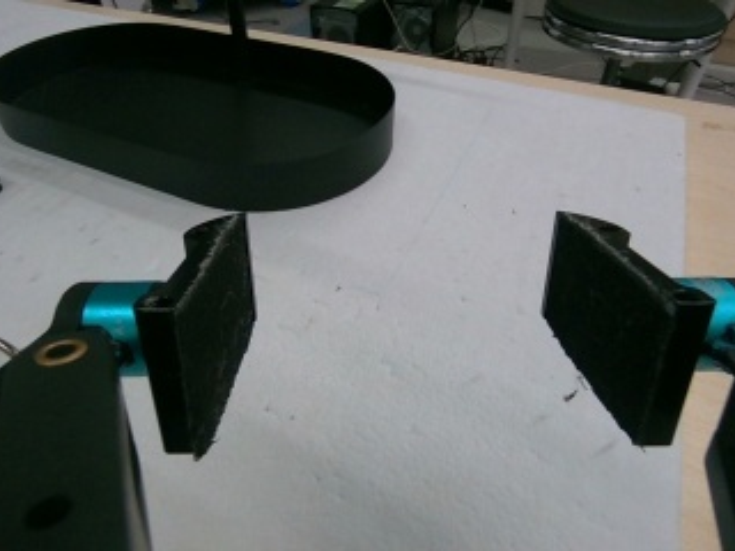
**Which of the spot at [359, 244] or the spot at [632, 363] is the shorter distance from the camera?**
the spot at [632, 363]

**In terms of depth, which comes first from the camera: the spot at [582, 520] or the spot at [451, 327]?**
the spot at [582, 520]

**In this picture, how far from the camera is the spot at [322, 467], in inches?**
6 inches

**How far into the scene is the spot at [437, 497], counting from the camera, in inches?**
6 inches

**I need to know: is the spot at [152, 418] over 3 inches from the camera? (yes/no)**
yes

